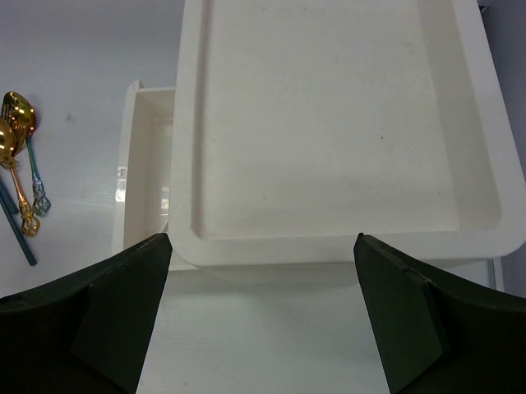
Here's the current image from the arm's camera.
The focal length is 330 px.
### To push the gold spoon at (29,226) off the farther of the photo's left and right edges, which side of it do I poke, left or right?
left

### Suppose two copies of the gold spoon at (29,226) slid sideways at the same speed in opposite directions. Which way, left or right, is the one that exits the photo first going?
left

